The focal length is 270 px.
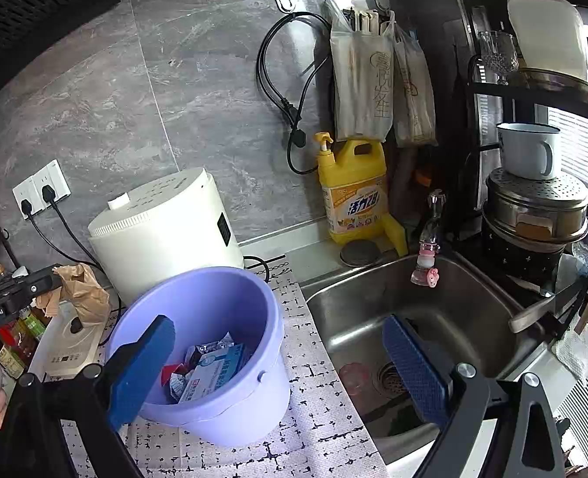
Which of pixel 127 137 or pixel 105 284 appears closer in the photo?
pixel 127 137

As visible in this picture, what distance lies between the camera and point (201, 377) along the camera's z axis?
0.261m

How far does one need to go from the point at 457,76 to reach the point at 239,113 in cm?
45.2

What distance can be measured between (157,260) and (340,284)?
1.079ft

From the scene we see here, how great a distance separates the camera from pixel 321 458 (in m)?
0.226

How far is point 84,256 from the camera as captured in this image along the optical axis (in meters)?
0.498

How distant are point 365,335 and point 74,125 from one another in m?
0.760

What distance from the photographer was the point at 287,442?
25.6 centimetres

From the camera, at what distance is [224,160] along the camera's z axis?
0.505m

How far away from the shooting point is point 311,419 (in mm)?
275

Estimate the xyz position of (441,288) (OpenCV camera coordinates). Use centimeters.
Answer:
(31.1, 10.3, 49.9)

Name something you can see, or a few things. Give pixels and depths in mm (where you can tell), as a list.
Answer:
- dish rack (540, 184)
- steel sink (422, 324): 518 mm
- blue-and-white medicine box (212, 372): 264 mm
- yellow detergent bottle (354, 197): 522 mm
- bucket (234, 398): 173 mm

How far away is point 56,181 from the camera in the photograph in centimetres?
39.7

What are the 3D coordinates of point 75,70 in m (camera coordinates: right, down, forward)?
(-0.432, -0.342, 0.321)

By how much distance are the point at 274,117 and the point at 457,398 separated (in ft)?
1.725

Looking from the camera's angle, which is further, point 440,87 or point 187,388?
point 440,87

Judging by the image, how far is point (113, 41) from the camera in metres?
0.324

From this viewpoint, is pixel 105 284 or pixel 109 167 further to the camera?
pixel 105 284
